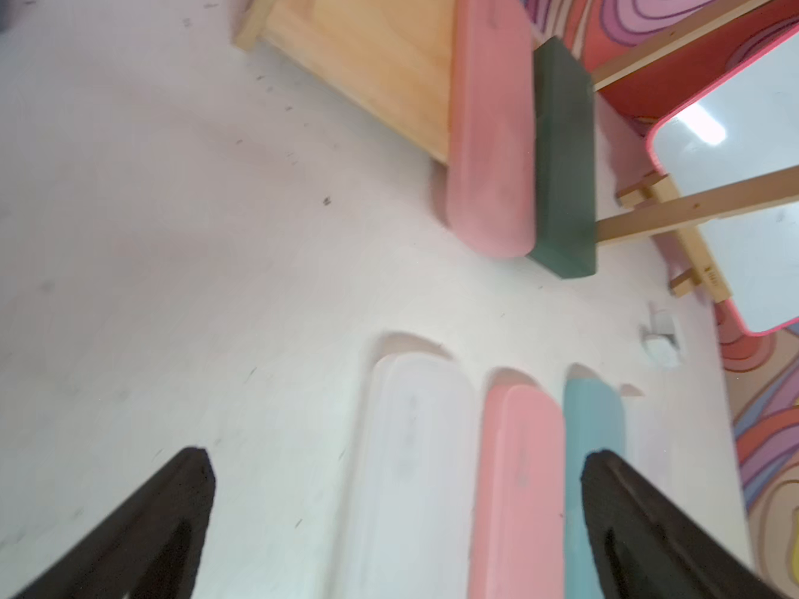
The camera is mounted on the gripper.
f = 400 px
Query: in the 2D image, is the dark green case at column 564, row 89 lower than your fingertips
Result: No
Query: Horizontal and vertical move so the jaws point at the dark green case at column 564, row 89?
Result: Right 14.0 cm and up 4.5 cm
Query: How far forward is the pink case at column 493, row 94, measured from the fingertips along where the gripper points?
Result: Approximately 24.0 cm
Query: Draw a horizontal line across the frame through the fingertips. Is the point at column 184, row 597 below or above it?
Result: Below
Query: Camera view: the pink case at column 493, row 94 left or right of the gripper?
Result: Right
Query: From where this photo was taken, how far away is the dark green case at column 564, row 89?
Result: Approximately 34.6 cm
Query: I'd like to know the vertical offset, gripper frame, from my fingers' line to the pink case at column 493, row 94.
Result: Up 5.0 cm
